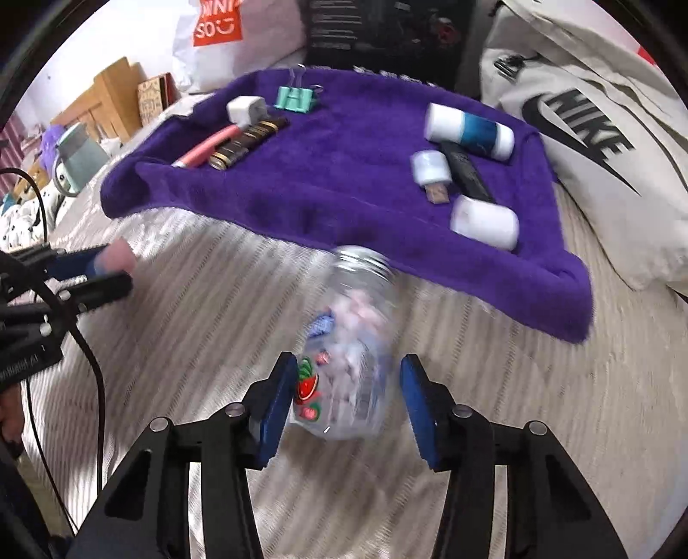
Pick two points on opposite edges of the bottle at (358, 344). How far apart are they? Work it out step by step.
Actual span ~ 3.4 cm
Opposite edges: (306, 338), (390, 348)
Apparent span = sqrt((390 - 306)**2 + (348 - 338)**2) = 85 px
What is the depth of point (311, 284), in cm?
14.4
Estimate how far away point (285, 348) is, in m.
0.13
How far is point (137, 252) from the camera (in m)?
0.15
